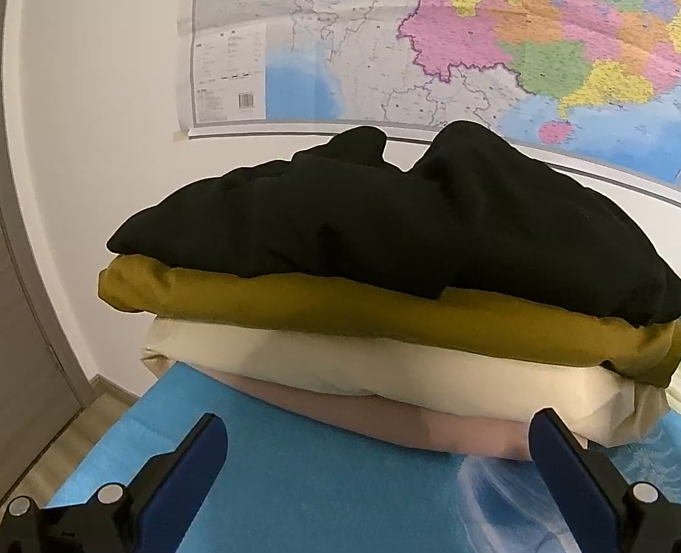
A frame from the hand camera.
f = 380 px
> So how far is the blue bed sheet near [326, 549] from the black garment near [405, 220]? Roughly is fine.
Approx. 19 cm
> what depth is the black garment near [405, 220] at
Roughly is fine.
Approx. 21 cm
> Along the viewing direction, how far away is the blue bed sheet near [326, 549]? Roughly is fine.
Approx. 17 cm
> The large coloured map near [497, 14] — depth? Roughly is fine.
Approx. 33 cm
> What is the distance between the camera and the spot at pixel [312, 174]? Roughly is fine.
Approx. 24 cm
